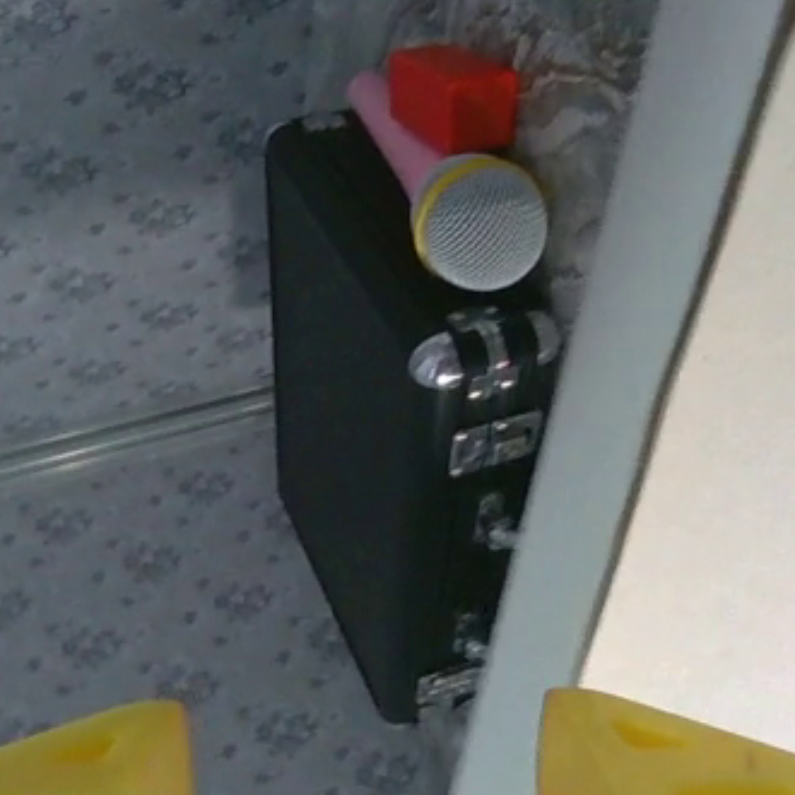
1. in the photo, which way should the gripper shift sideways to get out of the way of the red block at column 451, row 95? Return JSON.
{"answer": "left"}
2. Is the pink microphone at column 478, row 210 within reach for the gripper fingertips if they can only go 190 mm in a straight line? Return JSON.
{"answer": false}
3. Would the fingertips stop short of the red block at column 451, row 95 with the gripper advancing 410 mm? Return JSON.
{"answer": false}
